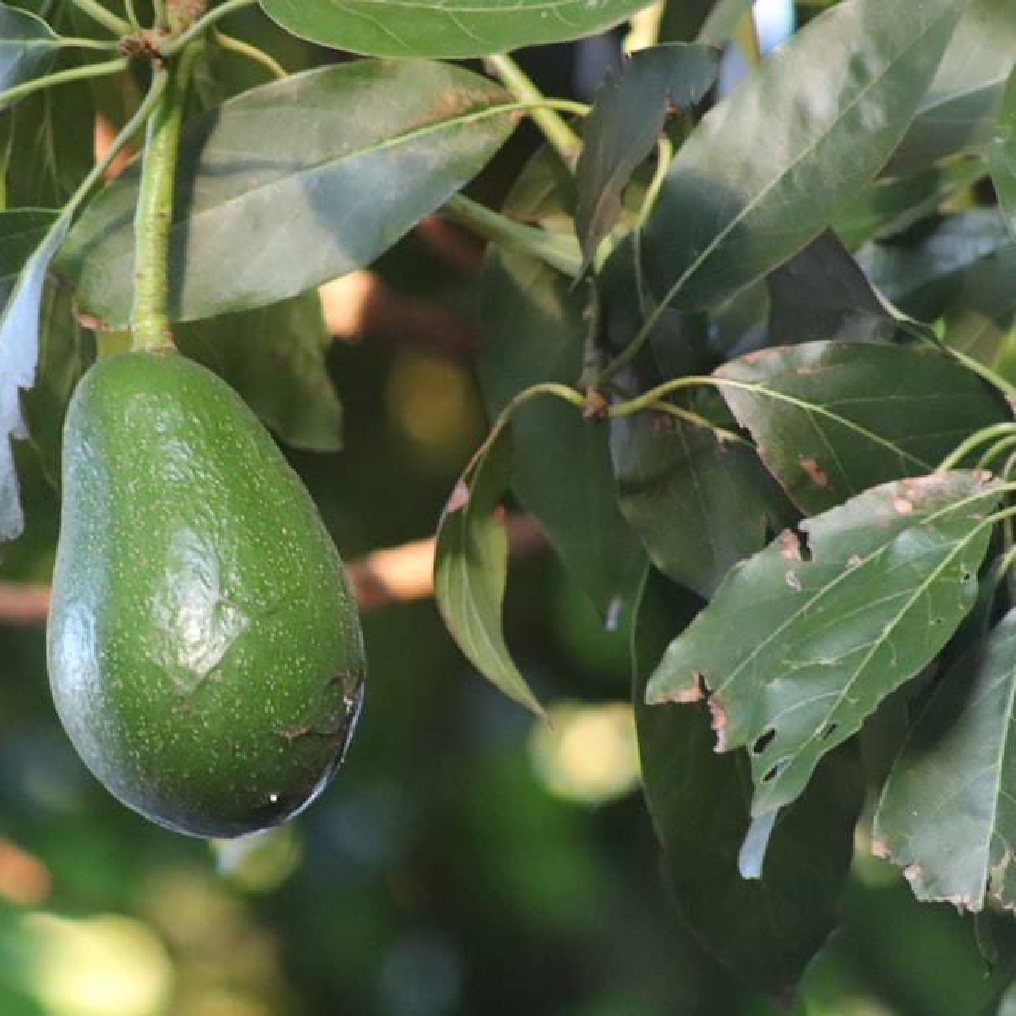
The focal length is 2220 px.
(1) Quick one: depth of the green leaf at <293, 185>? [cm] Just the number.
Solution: 54.6
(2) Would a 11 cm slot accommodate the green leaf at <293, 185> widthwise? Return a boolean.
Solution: True
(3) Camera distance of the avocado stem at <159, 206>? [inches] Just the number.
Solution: 20.8
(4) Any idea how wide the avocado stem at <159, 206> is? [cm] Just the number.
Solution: 0.7
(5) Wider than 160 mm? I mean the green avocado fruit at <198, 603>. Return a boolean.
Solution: False
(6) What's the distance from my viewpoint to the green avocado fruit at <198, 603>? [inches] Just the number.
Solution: 19.0
